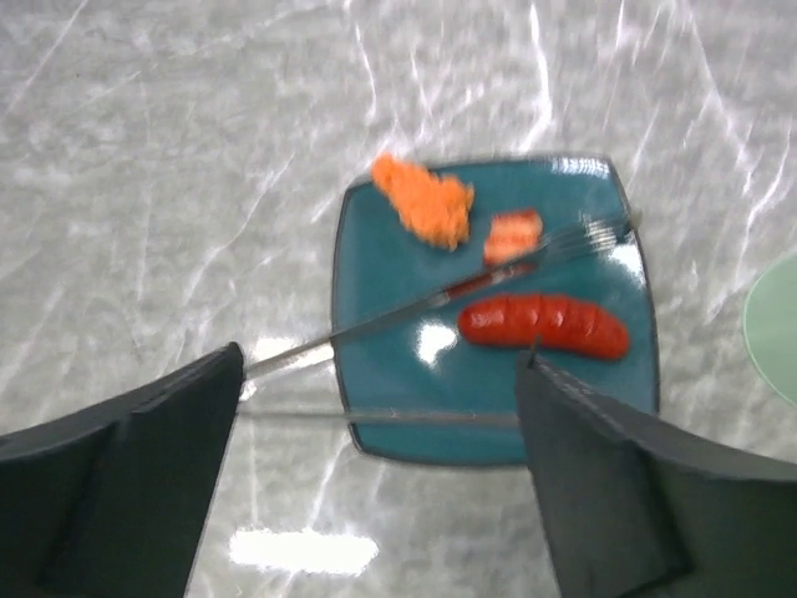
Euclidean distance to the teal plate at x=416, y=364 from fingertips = 0.144 metres.
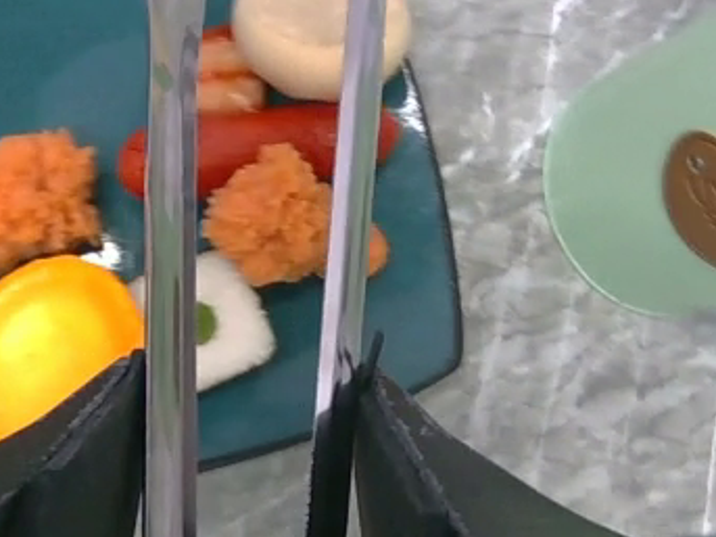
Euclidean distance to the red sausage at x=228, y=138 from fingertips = 0.126 metres.
